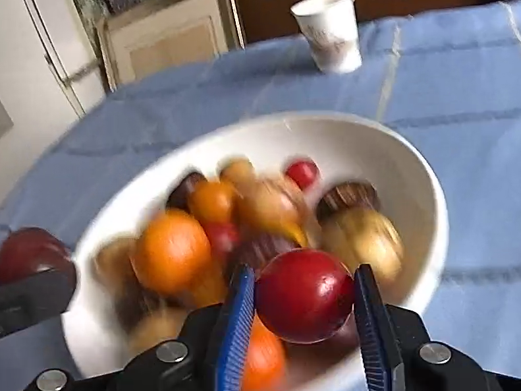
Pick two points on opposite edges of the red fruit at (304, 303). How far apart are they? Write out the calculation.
True size ≈ 3.1 cm
Endpoints: (304, 248), (304, 345)
Size in pixels = 345 - 248 = 97 px
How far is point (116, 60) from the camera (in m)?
1.493
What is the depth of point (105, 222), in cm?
29.8
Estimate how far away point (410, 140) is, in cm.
32.6
